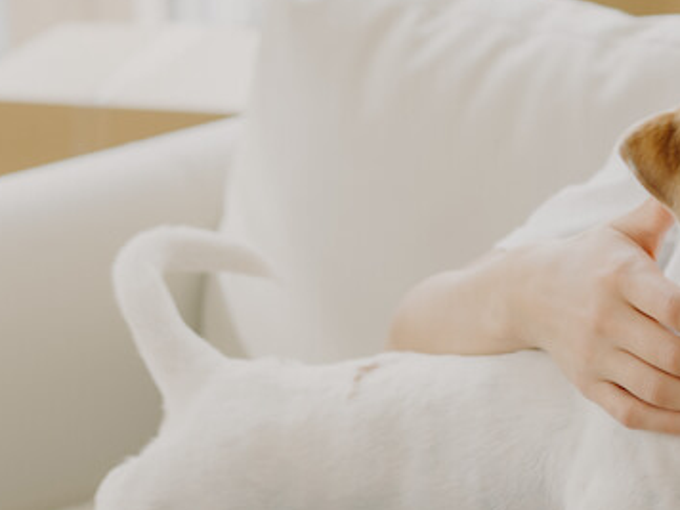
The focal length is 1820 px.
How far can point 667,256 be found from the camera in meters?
1.34

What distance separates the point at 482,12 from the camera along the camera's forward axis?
173 centimetres

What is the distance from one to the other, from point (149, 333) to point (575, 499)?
36cm

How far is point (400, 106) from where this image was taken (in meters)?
1.71

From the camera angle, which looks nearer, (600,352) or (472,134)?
(600,352)

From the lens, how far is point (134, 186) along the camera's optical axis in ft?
6.43

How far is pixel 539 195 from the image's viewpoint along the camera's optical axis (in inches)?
63.1

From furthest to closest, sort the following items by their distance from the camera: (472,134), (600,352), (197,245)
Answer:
(472,134) → (197,245) → (600,352)

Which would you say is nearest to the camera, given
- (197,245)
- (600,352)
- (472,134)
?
(600,352)

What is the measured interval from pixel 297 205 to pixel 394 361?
458 mm

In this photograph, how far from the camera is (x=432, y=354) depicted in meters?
1.38

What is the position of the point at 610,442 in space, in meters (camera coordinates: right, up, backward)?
(0.17, -0.12, -1.15)

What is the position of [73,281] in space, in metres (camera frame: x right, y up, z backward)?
(-0.27, -0.03, -1.85)

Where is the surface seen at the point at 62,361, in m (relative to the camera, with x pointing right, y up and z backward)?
(-0.28, -0.11, -1.84)

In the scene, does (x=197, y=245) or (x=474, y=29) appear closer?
(x=197, y=245)

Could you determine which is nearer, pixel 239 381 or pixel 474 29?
pixel 239 381

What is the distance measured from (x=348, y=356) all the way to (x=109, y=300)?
0.99 ft

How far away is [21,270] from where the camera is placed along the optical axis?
1.83m

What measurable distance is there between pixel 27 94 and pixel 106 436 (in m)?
0.78

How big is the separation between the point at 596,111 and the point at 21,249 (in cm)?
62

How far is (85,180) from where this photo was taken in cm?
194

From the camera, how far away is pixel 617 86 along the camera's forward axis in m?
1.58

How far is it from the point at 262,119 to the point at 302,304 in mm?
204
